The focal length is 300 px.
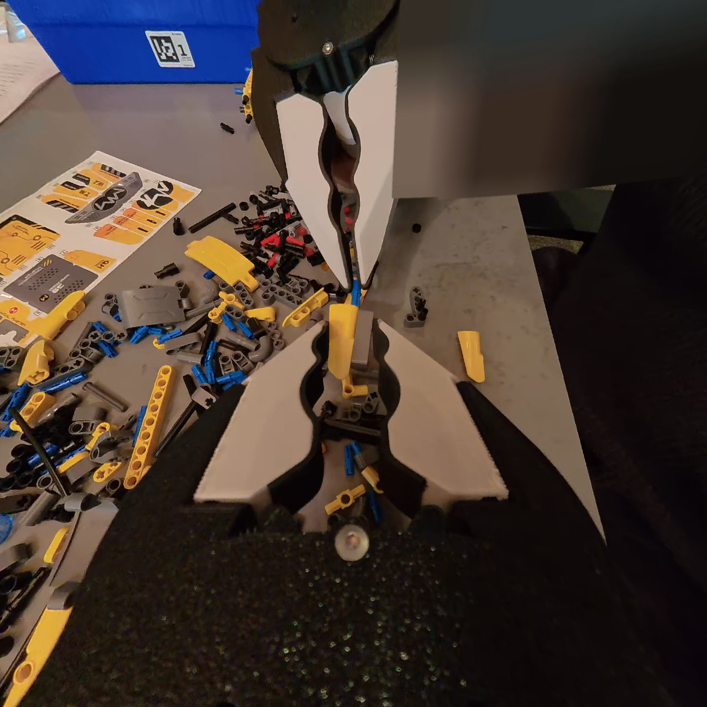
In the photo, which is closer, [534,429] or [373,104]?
[373,104]

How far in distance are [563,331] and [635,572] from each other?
0.649 feet

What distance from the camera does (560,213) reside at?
40.3 centimetres

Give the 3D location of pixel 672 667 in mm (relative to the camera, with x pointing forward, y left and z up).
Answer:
(223, -240, -237)

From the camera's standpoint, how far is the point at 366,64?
14.4cm

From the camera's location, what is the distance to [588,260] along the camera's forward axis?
0.853ft

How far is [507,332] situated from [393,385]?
0.156 m

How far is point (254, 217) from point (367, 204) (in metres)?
0.162

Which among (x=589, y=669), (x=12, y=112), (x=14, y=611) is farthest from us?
(x=12, y=112)

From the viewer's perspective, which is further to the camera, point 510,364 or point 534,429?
point 510,364

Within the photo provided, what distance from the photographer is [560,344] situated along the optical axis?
0.272 metres

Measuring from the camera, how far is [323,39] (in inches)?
5.56

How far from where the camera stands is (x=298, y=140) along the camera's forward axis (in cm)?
15.1

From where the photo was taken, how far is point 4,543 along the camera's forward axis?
14.9cm

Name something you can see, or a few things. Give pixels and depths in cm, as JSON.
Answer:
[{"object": "blue bin", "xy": [115, 42], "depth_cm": 32.4}, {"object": "sticker sheet", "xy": [76, 229], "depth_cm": 24.9}, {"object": "blue pin", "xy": [355, 294], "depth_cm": 15.6}, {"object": "grey table", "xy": [459, 275], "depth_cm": 24.0}]

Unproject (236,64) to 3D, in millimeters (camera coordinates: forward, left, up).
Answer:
(352, 139, 342)

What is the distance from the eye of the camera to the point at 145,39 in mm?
324

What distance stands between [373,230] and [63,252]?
0.260m
